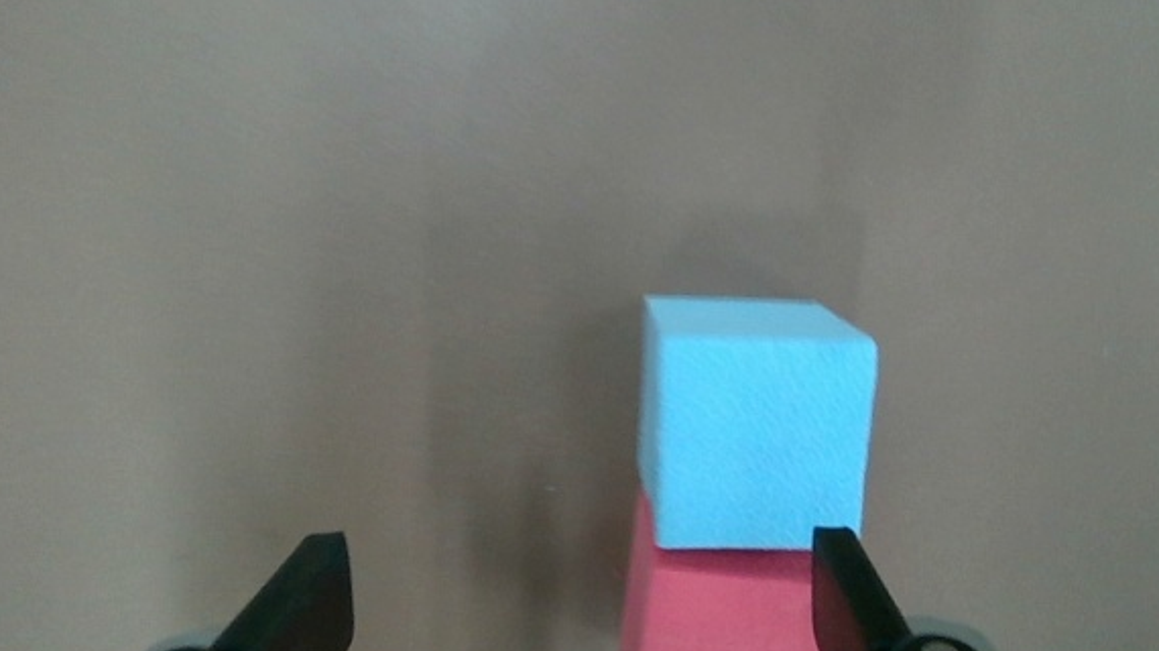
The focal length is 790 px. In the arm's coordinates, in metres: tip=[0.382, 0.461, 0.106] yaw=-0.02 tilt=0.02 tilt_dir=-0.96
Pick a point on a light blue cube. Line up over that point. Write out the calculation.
Light blue cube: pixel (753, 418)
Going straight down, the gripper lands at: (595, 390)
Offset right in the image ≈ 0.043 m
Offset up in the image ≈ 0.012 m (as if seen from straight overhead; perspective puts the point's pixel below the landing spot)
Image right, in the arm's axes = (cos(yaw), sin(yaw)) = (cos(-0.02), sin(-0.02)) = (1.000, -0.020)
Image up, in the arm's axes = (-sin(yaw), cos(yaw)) = (0.020, 1.000)
Move = offset right × image right + offset up × image up = 0.043 × (1.000, -0.020) + 0.012 × (0.020, 1.000) = (0.043, 0.011) m
Goal = tip + move = (0.382, 0.461) + (0.043, 0.011) = (0.425, 0.472) m
Distance to move = √(0.043² + 0.011²) = 0.044 m
Lined up to begin with (within 0.02 m)? 0.044 ≥ 0.02, so no
